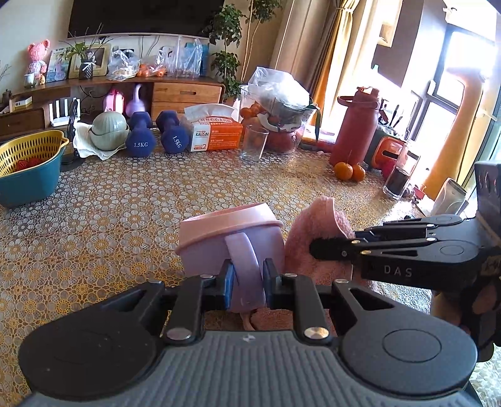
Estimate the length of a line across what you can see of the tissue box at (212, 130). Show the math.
Physical size ≈ 8.1 cm
Endpoints: (211, 116), (214, 150)
Size in the image = sqrt((214 - 211)^2 + (150 - 116)^2) = 34 px
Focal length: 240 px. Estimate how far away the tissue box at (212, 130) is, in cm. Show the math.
Depth = focal length * physical size / size in the image = 240 * 8.1 / 34 = 57.2 cm
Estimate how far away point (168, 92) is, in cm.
144.5
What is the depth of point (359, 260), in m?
0.169
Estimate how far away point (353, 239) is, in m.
0.200
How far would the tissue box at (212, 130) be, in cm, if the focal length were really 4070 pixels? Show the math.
Depth = focal length * physical size / size in the image = 4070 * 8.1 / 34 = 969.6 cm
